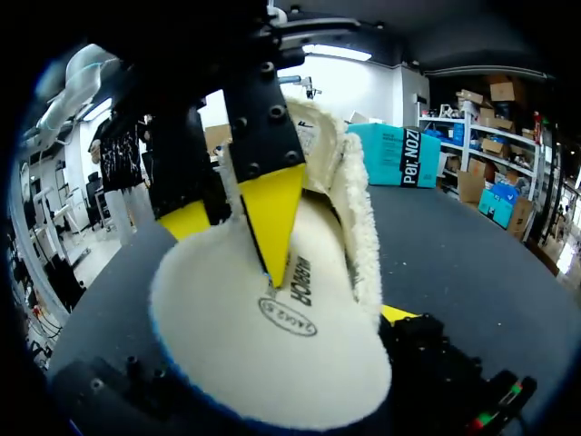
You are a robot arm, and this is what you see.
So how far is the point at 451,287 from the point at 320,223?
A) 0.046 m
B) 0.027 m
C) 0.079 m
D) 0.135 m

D

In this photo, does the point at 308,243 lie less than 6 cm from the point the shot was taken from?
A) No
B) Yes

A

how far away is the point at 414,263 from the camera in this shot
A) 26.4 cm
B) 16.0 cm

B

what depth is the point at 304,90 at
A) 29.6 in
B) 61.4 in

B

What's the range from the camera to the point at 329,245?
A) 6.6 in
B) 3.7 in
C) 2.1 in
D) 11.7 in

B

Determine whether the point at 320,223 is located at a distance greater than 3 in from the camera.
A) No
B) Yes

B

